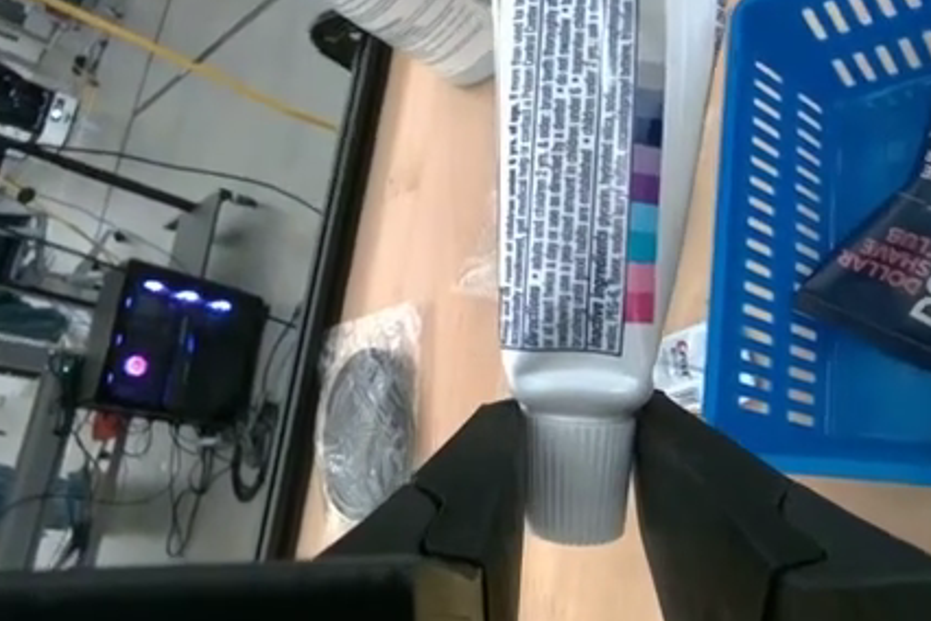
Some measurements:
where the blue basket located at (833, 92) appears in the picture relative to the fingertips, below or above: Above.
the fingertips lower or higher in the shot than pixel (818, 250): Lower.
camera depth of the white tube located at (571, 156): 9 cm.
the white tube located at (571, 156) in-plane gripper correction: Left by 0 cm, then up by 4 cm.
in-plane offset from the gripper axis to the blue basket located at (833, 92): Right by 10 cm, then up by 4 cm.
